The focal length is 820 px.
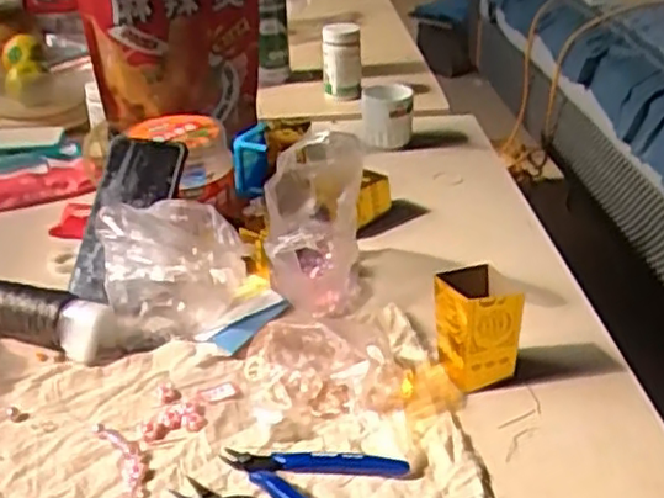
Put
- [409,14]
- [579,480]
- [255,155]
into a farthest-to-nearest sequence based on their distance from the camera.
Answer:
[409,14], [255,155], [579,480]

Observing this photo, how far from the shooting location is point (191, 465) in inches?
21.88

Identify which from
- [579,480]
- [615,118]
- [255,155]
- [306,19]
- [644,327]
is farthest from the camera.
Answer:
[644,327]

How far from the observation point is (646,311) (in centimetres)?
174.8

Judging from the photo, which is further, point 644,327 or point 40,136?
point 644,327

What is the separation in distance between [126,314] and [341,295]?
18.3 cm

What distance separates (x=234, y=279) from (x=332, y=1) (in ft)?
2.523

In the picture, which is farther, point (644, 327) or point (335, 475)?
point (644, 327)

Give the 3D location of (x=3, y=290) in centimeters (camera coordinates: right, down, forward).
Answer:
(-26.6, 3.3, 67.6)

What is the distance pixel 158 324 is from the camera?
68.9 centimetres

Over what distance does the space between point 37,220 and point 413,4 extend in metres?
2.053

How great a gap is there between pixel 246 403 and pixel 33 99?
60.9cm

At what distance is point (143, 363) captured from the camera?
65.7 centimetres

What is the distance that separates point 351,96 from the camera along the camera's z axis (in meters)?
1.179

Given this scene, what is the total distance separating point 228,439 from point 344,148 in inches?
10.81

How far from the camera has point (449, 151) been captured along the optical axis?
3.218 ft

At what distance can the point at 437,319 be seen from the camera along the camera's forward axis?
2.189 feet

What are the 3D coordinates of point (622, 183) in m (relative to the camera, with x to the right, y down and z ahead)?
(0.596, -0.135, 1.654)

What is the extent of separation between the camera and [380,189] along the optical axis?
0.876 m

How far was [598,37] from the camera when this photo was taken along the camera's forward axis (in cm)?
167.8

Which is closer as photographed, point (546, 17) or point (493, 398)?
point (493, 398)

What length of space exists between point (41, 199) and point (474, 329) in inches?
21.02

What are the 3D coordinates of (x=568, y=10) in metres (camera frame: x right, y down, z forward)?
(0.574, -0.578, 1.964)
